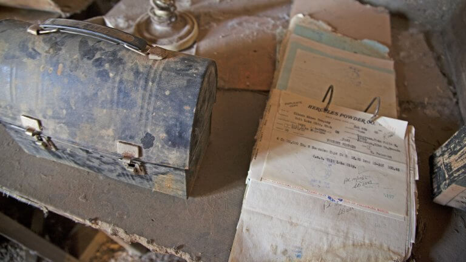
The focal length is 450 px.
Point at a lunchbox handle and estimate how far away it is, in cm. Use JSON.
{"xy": [100, 35], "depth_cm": 50.9}
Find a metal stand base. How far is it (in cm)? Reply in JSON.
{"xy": [168, 31], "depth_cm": 74.5}
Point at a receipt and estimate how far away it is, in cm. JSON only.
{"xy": [337, 154], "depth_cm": 60.5}
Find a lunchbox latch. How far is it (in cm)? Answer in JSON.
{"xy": [37, 132], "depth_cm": 52.6}
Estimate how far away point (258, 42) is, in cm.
77.4
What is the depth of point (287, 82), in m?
0.70
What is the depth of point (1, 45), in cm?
51.4
